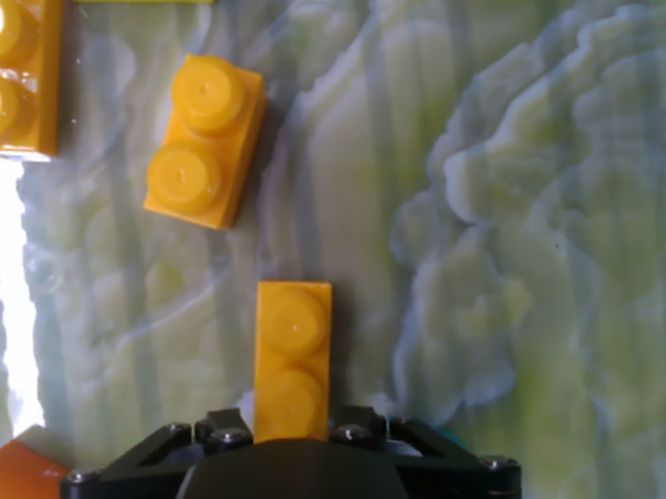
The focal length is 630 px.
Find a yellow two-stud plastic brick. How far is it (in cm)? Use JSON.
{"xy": [292, 356], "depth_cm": 24.1}
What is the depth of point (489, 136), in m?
0.280
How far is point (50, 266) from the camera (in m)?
0.279
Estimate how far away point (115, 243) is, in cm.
27.9
